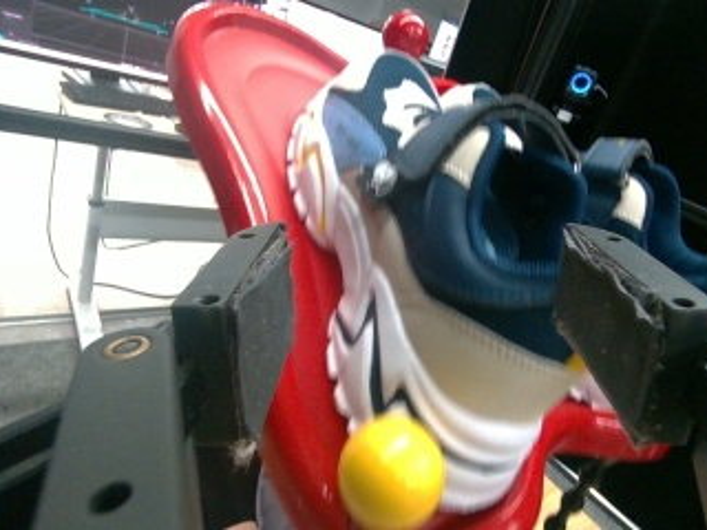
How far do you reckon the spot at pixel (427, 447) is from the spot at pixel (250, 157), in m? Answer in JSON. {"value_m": 0.148}
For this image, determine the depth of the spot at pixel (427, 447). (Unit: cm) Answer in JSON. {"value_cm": 13.8}
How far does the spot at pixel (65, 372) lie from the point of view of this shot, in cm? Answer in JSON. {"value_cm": 144.2}
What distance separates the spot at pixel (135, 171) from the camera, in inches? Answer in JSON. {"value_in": 70.0}
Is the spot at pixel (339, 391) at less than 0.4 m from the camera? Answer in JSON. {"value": true}
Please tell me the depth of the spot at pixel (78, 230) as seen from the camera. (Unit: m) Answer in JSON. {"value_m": 1.668}
